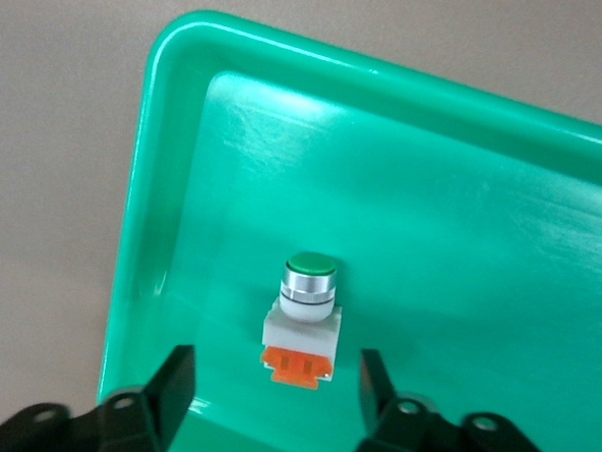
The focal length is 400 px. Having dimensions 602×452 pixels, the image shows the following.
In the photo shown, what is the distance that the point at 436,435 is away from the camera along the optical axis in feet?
0.347

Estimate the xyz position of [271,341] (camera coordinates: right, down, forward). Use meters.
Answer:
(-0.015, 0.058, 0.196)

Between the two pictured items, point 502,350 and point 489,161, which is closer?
point 489,161

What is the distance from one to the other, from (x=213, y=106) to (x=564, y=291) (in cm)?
19.7

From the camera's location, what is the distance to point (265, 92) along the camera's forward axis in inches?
7.53

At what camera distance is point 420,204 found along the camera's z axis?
0.634ft

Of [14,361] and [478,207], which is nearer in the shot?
[478,207]

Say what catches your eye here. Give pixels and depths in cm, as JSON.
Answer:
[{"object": "green-capped button", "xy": [307, 314], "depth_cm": 19.1}]

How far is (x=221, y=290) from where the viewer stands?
22.6 centimetres

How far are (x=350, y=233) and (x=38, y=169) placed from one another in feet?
0.598

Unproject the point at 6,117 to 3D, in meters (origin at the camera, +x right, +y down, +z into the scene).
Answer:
(-0.166, -0.061, 0.221)

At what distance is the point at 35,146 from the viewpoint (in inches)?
8.76

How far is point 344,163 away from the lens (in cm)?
19.4

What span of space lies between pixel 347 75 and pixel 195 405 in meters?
0.218

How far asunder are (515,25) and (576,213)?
8.8 cm

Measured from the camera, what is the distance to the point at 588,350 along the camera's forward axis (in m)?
0.198

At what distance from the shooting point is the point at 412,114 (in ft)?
0.575

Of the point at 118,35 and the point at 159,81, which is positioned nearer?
the point at 159,81
